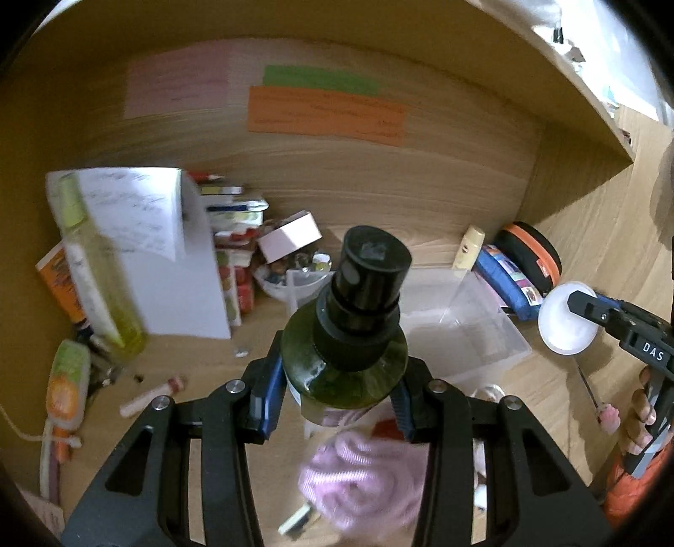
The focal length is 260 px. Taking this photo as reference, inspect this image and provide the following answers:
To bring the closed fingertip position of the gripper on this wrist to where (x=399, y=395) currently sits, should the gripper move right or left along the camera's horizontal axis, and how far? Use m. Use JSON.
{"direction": "right", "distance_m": 0.023}

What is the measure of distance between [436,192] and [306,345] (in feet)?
1.25

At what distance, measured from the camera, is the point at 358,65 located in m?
0.24

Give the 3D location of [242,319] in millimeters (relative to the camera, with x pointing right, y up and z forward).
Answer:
(-117, -59, 305)

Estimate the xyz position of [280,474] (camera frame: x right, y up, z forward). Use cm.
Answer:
(-4.8, -17.3, 16.8)

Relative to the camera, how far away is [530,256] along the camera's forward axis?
360 mm

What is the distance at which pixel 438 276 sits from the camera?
0.33 metres

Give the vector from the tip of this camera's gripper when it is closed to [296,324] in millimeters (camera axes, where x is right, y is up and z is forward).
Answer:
(-14, 17, -41)

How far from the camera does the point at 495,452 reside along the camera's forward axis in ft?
0.18

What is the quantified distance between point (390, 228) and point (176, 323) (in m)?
0.34

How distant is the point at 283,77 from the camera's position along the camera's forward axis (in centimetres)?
23.7

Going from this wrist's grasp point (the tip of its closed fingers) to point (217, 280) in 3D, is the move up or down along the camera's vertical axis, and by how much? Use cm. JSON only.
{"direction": "up", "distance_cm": 2.8}

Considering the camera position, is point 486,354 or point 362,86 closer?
point 362,86

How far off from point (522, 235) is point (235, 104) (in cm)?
49.8

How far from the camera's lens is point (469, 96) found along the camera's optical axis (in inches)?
11.50

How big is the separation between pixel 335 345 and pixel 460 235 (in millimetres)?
462

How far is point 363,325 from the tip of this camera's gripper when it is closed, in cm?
7.1

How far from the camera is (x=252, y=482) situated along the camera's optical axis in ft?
0.51

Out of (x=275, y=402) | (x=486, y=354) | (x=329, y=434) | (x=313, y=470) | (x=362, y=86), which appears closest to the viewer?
(x=275, y=402)

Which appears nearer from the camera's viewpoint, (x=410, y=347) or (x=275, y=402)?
(x=275, y=402)

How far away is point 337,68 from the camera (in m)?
0.24

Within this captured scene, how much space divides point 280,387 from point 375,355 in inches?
1.61

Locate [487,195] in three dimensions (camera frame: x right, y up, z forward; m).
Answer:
(0.282, 0.146, 0.410)

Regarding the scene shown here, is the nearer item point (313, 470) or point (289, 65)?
point (313, 470)

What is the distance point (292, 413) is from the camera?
0.22 metres

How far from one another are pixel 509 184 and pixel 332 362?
51.3 centimetres

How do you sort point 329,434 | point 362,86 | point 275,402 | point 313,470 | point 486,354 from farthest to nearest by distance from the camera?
point 486,354
point 362,86
point 329,434
point 313,470
point 275,402
